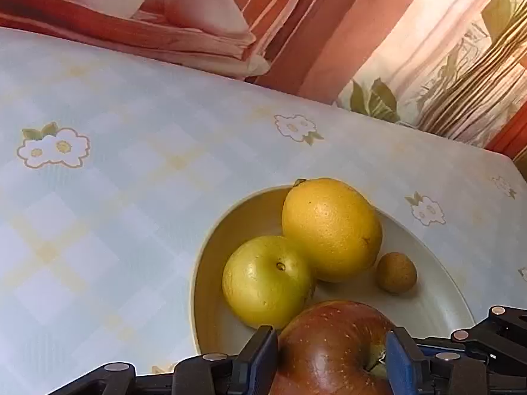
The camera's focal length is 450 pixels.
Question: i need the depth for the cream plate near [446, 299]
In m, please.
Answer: 0.281 metres.

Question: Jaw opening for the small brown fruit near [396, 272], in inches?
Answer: 1.0 inches.

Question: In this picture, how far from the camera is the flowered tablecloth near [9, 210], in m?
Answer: 0.173 metres.

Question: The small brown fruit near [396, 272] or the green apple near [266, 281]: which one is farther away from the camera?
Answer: The small brown fruit.

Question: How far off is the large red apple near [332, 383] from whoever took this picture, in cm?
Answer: 12.9 centimetres.

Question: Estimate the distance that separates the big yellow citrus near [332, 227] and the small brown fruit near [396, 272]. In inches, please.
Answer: 2.5 inches.

